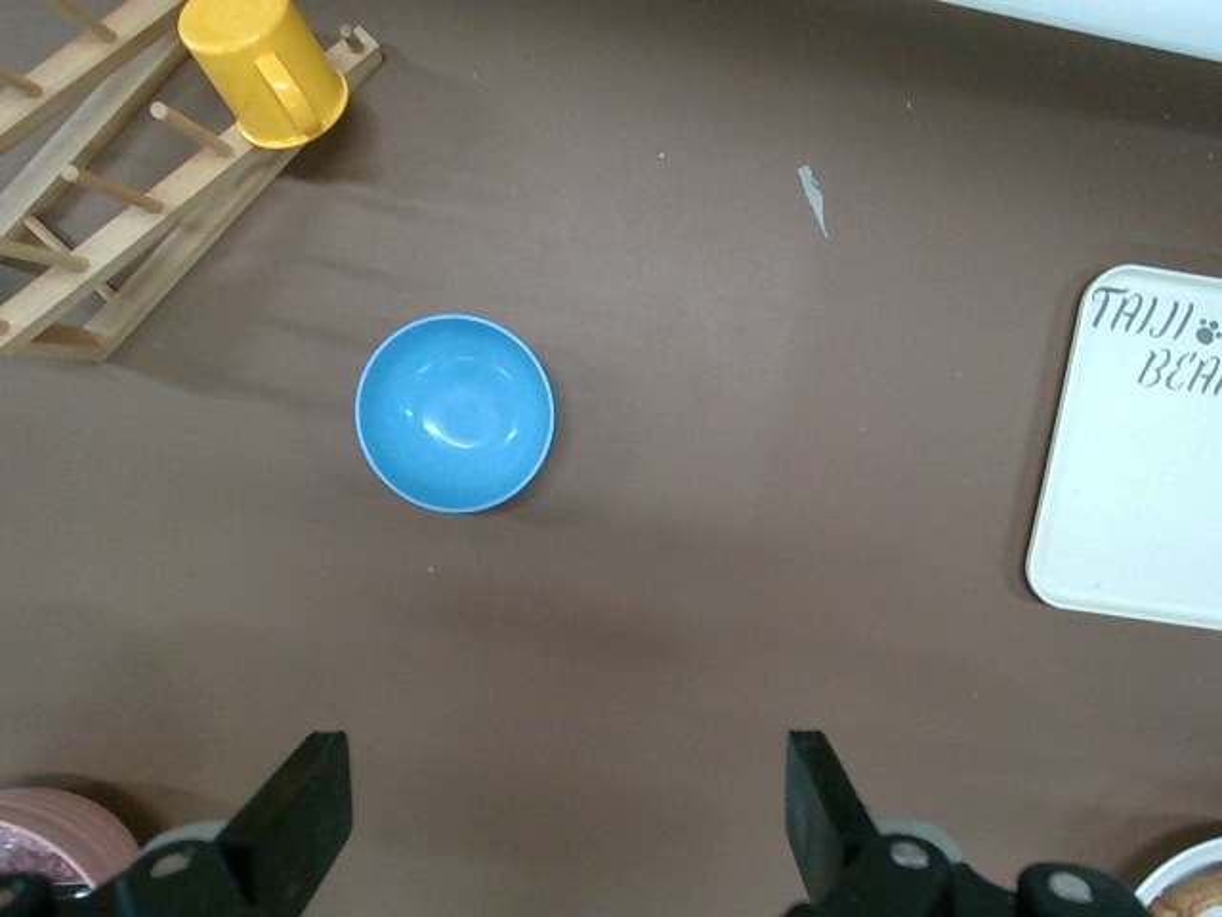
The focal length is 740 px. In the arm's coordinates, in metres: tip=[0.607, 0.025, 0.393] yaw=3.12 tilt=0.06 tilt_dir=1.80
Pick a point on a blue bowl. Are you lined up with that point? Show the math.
Blue bowl: at (455, 409)
Going straight down, the gripper lands at: (596, 474)
Error right in the image: about -0.101 m
Error up in the image: about 0.052 m
Image right, in the arm's axes = (cos(yaw), sin(yaw)) = (cos(3.12), sin(3.12)) = (-1.000, 0.022)
Image up, in the arm's axes = (-sin(yaw), cos(yaw)) = (-0.022, -1.000)
Move = error right * image right + error up * image up = -0.101 * (-1.000, 0.022) + 0.052 * (-0.022, -1.000) = (0.100, -0.054) m
Target = tip + move = (0.607, 0.025) + (0.100, -0.054) = (0.707, -0.029) m
Length of the move = sqrt(0.100^2 + (-0.054)^2) = 0.114 m
Lined up (within 0.02 m)? 0.114 >= 0.02, so no
